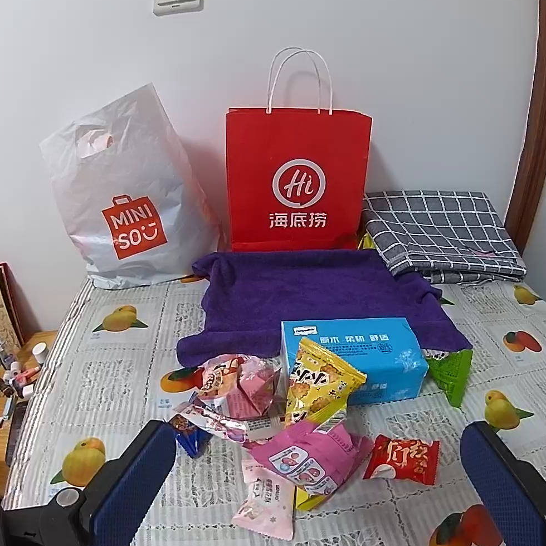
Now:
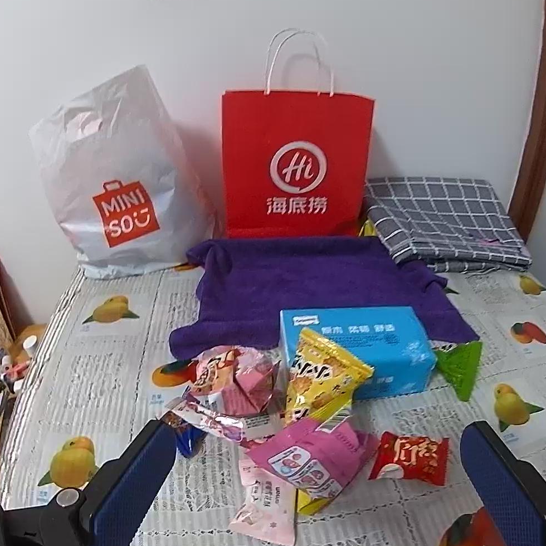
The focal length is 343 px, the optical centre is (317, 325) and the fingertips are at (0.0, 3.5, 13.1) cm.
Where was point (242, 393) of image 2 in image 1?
[245, 398]
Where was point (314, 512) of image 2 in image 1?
[311, 509]
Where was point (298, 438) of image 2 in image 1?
[296, 439]
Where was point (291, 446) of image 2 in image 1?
[290, 446]
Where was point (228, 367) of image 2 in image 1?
[233, 374]
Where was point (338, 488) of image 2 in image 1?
[333, 486]
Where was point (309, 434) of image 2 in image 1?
[306, 435]
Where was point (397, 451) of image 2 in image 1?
[389, 452]
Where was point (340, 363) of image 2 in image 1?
[335, 370]
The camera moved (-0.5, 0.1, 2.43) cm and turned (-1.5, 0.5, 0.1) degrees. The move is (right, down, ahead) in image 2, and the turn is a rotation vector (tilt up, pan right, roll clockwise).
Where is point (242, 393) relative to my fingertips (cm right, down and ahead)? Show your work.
Match in image 1: (245, 398)
Lens distortion: small
Without the rotation = (245, 398) rotated by (1.5, -0.5, -0.1) degrees = (242, 389)
Disparity in y = 389 - 393 = -4 px, too small to triangulate
Depth ≈ 27.7 cm
Right of the camera ≈ -6.3 cm
Down from the camera ≈ 5.6 cm
From the fingertips = (right, down, depth) - fingertips = (-6.3, 5.6, 27.7) - (0.0, 3.5, 13.1) = (-6.3, 2.1, 14.6) cm
If I closed now, would that point be between the fingertips? no
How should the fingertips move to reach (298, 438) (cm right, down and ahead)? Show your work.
Match in image 1: (296, 439)
Lens distortion: small
Without the rotation = (296, 439) rotated by (1.5, -0.5, -0.1) degrees = (293, 429)
Disparity in y = 429 - 438 = -9 px, too small to triangulate
Depth ≈ 25.0 cm
Right of the camera ≈ -1.5 cm
Down from the camera ≈ 8.5 cm
From the fingertips = (right, down, depth) - fingertips = (-1.5, 8.5, 25.0) - (0.0, 3.5, 13.1) = (-1.5, 5.0, 11.9) cm
If I closed now, would that point be between the fingertips? no
